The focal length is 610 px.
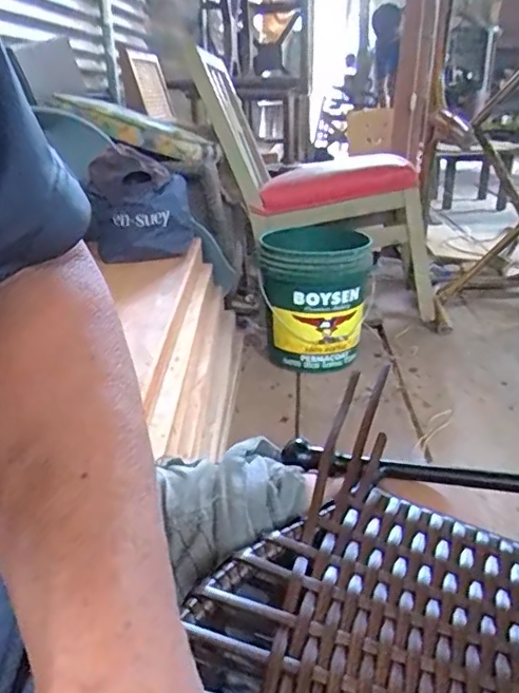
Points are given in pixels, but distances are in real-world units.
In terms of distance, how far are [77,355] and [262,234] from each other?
4.740 ft

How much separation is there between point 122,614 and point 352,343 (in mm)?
1455

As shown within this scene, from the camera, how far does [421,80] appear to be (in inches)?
90.18

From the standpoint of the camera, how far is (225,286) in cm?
161.6

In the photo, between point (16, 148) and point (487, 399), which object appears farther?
point (487, 399)

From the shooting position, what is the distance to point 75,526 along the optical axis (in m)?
0.196

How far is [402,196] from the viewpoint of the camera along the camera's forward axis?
178.8 cm

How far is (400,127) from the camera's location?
2675 millimetres

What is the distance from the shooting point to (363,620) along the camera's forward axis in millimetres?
316

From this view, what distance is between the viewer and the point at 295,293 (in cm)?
152.2

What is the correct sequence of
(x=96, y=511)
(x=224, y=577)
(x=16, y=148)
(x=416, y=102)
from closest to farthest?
(x=96, y=511) < (x=16, y=148) < (x=224, y=577) < (x=416, y=102)

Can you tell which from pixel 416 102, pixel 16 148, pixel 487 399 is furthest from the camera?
pixel 416 102

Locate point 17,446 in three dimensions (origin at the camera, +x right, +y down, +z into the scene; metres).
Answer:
(-0.082, 0.034, 0.207)

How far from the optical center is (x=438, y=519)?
389 millimetres

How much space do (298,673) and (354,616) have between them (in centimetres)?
4.4

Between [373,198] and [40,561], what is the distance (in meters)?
1.843

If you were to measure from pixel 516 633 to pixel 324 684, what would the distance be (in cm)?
10.6

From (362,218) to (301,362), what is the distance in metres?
0.623

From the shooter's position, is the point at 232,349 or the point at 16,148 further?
the point at 232,349

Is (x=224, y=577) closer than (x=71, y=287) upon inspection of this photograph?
No

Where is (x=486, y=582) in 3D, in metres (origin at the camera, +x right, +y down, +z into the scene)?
(0.128, 0.133, 0.340)

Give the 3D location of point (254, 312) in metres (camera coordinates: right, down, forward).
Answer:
(-0.017, -0.122, 2.183)

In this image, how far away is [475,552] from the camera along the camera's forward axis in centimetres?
35.9
